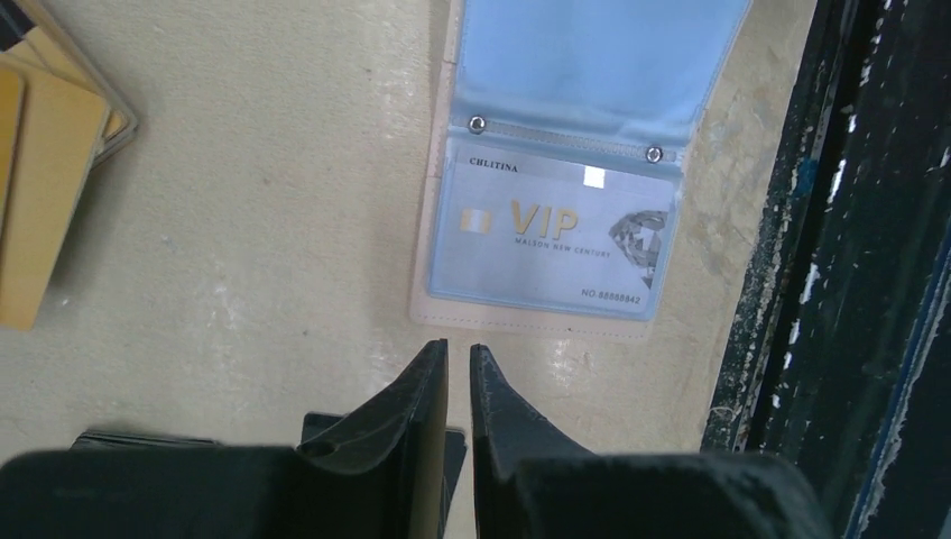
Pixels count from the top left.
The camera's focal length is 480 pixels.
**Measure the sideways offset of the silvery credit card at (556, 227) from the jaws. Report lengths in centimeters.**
right: 3.8

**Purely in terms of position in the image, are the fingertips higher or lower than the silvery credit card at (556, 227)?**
lower

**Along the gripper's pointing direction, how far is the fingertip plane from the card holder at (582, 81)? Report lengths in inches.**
3.9

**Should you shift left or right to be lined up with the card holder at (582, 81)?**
right

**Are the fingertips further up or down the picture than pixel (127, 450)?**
up

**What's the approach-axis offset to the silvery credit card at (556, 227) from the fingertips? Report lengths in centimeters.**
6.5

